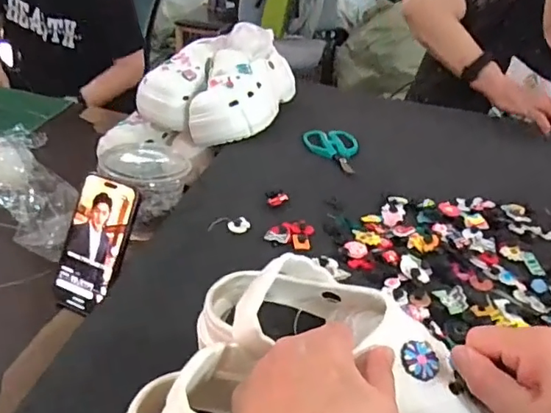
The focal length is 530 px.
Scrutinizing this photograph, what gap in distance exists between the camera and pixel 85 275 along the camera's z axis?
62.1 centimetres

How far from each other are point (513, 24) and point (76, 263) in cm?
94.7

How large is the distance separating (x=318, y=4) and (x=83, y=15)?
4.448 feet

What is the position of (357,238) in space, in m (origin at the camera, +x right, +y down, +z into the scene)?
(0.095, 0.037, 0.618)

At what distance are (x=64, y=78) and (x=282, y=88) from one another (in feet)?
2.343

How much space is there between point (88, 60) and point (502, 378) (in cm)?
125.9

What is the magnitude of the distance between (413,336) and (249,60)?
1.979 ft

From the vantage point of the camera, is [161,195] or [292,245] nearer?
[292,245]

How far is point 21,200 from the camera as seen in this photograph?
2.543 ft

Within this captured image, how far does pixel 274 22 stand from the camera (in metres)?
2.368

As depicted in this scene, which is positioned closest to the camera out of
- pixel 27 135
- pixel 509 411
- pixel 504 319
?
pixel 509 411

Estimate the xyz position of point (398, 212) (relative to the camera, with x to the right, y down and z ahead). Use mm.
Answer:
(153, 8, 667)

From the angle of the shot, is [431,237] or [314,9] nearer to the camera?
[431,237]

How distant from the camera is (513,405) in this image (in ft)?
1.007

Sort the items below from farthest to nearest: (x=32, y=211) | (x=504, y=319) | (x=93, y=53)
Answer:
(x=93, y=53) > (x=32, y=211) > (x=504, y=319)

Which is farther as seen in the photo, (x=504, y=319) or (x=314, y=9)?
(x=314, y=9)

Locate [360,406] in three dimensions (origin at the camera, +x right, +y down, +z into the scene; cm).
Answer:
(4.3, 10.2, 27.2)

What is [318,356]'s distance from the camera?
0.290m

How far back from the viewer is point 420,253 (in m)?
0.597

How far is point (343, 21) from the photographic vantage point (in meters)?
2.503

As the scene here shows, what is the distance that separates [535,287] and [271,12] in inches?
80.41

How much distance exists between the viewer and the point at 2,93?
3.571ft

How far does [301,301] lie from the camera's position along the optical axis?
43.6cm
